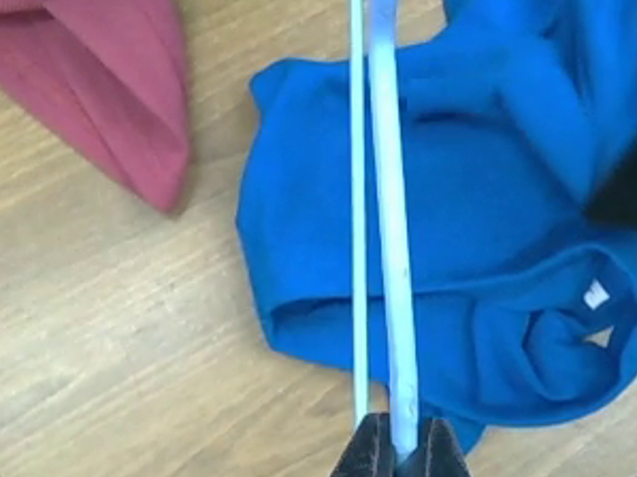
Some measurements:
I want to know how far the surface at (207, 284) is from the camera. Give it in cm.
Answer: 40.4cm
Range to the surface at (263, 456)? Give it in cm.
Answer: 39.3cm
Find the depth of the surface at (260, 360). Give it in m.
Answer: 0.400m
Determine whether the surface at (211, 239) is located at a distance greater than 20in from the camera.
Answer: No
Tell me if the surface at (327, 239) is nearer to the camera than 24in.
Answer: Yes
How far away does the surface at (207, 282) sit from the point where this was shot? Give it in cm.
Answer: 40.4cm
